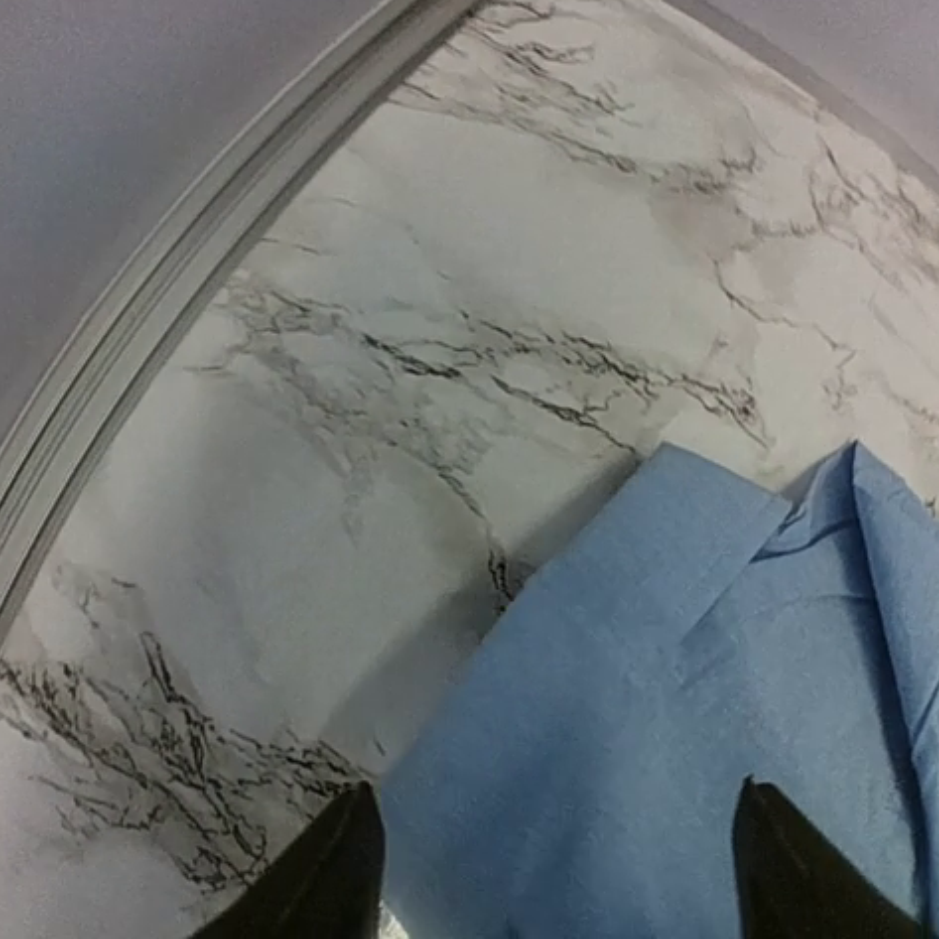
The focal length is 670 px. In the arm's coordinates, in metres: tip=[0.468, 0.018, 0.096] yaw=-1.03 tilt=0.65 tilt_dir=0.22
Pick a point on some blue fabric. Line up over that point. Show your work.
Blue fabric: pixel (719, 636)
Spot straight below the gripper: (499, 742)
Error right in the picture ~ 0.063 m
Error up in the picture ~ 0.024 m
Picture right, in the arm's axes = (cos(yaw), sin(yaw)) = (cos(-1.03), sin(-1.03)) = (0.515, -0.857)
Picture up, in the arm's axes = (-sin(yaw), cos(yaw)) = (0.857, 0.515)
Move = error right * picture right + error up * picture up = 0.063 * (0.515, -0.857) + 0.024 * (0.857, 0.515) = (0.053, -0.042) m
Target = tip + move = (0.468, 0.018) + (0.053, -0.042) = (0.521, -0.024) m
Length of the move = sqrt(0.053**2 + (-0.042)**2) = 0.068 m
Lined up already (within 0.02 m)? 0.068 >= 0.02, so no
